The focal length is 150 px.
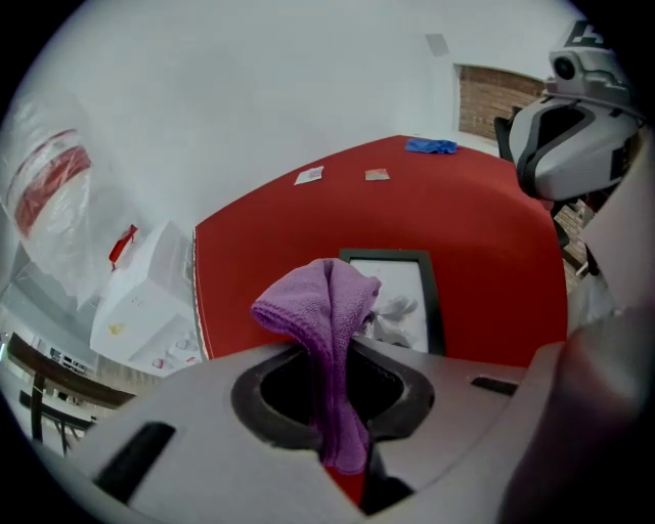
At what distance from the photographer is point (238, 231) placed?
32.0cm

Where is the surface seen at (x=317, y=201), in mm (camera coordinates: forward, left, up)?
(331, 23, 135)

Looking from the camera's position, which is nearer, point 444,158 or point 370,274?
point 370,274

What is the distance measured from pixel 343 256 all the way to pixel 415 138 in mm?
918

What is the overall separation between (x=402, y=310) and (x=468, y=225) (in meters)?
0.202

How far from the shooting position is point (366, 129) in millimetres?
622

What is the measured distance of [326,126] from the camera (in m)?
0.512

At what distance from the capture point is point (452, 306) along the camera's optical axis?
0.133m

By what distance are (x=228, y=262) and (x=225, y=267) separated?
1.2 centimetres

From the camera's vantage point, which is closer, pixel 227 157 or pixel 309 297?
pixel 309 297

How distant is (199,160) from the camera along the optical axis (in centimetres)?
33.0

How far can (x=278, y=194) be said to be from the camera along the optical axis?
40.5 centimetres

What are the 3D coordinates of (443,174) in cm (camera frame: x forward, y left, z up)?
(33.3, -31.9, 24.0)

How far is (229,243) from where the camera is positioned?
0.300 metres

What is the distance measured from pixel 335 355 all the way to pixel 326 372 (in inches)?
0.44

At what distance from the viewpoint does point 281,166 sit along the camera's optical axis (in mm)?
510

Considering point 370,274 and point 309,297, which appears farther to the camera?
point 370,274

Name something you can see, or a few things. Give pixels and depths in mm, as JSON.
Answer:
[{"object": "purple microfibre cloth", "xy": [322, 303], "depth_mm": 103}]
